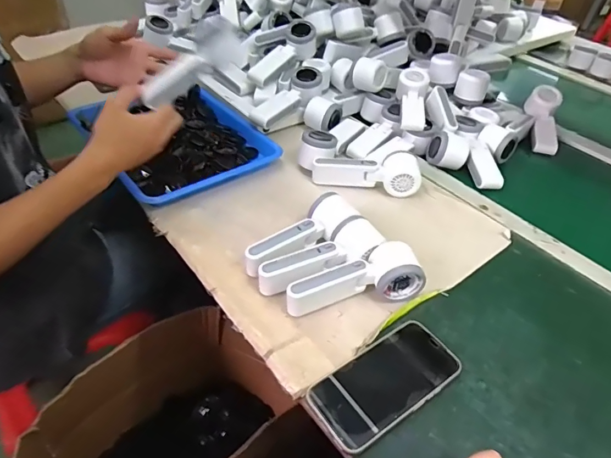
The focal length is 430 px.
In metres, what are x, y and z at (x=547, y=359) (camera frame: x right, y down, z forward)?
(0.274, 0.148, 0.486)

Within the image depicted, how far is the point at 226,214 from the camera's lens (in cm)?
66.2

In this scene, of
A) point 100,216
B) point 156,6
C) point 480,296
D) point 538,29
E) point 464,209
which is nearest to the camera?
point 480,296

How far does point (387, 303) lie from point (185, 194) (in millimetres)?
327

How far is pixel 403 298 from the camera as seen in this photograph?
1.727ft

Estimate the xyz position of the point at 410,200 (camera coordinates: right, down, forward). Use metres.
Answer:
(0.166, -0.045, 0.684)

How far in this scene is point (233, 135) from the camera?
2.590 ft

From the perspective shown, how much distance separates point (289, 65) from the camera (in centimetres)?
85.1

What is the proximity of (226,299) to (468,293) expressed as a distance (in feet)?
1.019

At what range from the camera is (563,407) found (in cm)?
43.8

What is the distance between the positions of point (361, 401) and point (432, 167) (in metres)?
0.462

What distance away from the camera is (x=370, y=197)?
0.683 meters

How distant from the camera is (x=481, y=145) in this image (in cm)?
77.3

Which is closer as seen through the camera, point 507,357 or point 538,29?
point 507,357

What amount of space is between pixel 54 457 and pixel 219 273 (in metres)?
0.563

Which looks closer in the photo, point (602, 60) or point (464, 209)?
point (464, 209)

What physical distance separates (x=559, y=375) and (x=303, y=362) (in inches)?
10.91

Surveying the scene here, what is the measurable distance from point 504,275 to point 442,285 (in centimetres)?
10.7

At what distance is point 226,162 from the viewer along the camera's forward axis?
72.0cm

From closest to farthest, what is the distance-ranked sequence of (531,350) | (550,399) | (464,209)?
(550,399), (531,350), (464,209)

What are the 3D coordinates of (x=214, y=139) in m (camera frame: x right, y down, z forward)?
(-0.160, -0.156, 0.748)

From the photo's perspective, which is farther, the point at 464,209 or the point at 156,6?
the point at 156,6

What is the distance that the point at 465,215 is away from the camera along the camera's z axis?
65.8 centimetres
